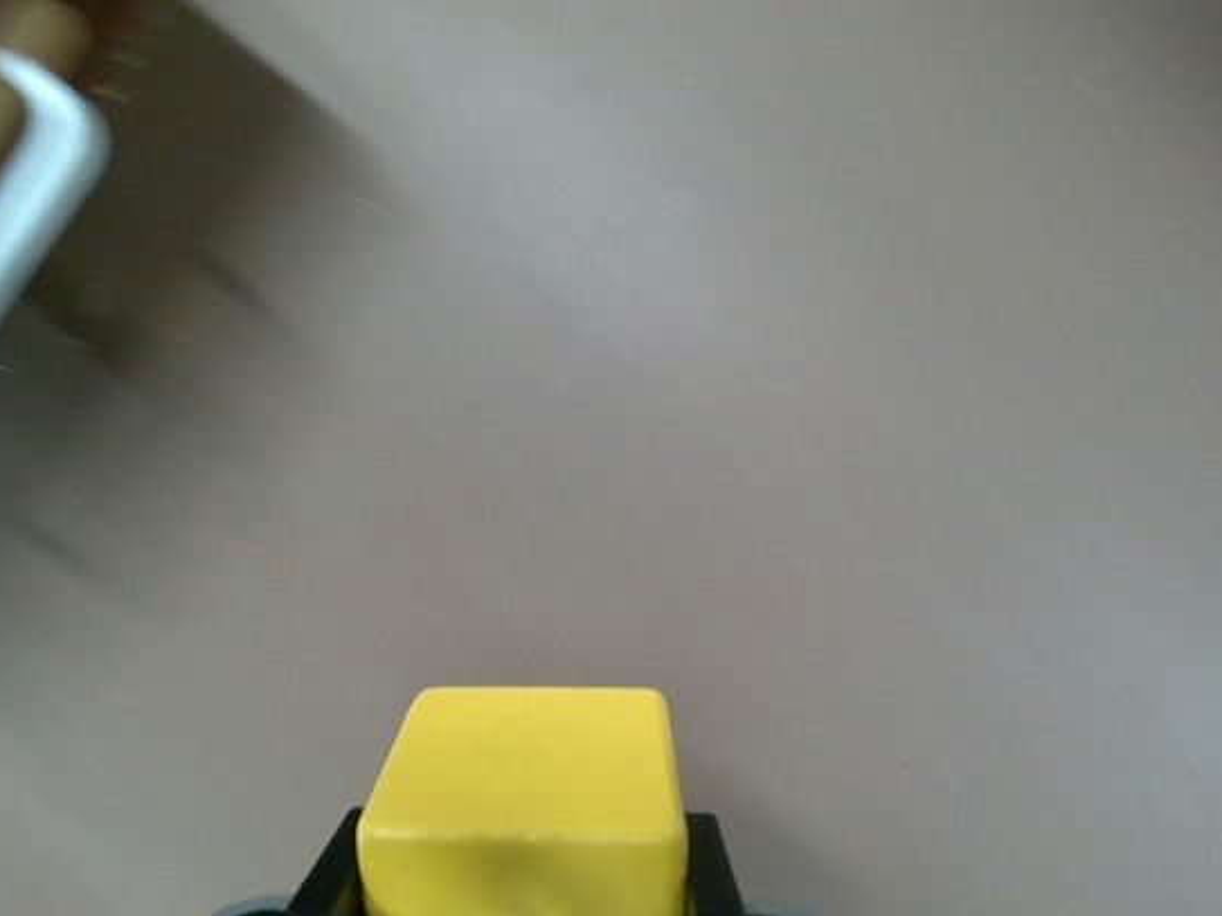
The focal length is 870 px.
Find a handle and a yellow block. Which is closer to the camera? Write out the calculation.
Handle: at (52, 169), depth ≈ 29.3 cm
Yellow block: at (523, 827), depth ≈ 13.6 cm
Depths: 13.6 < 29.3
Answer: yellow block
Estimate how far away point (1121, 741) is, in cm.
43.3
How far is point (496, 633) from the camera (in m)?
0.449
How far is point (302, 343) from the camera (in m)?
0.440
